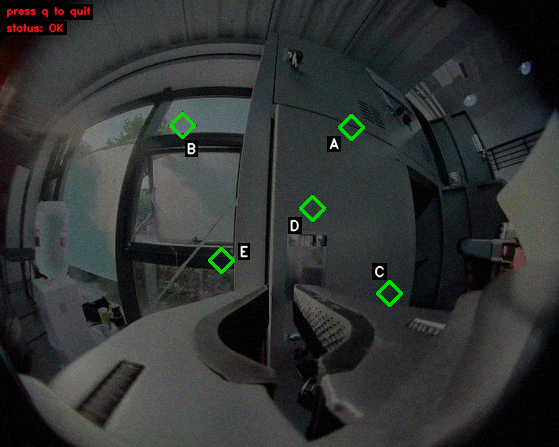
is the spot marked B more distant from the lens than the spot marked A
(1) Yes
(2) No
1
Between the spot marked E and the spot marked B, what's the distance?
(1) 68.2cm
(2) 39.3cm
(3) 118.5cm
3
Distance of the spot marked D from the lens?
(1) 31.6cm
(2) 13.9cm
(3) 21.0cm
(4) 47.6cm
2
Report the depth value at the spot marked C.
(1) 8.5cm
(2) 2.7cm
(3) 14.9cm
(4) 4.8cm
3
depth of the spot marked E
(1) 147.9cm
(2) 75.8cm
2
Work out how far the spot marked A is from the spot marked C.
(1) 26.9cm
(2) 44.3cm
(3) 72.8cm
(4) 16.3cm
1
